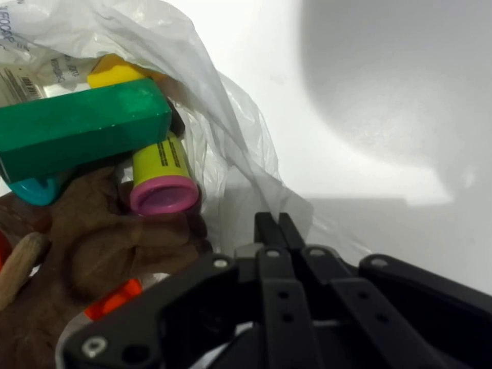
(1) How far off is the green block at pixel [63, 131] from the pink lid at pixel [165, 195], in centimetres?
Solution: Close to 8.5 cm.
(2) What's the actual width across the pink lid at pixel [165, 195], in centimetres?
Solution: Somewhere near 4.9 cm.
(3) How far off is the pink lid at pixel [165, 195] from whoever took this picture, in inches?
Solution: Close to 10.9 in.
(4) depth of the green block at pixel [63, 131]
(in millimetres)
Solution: It's roughly 226 mm from the lens.
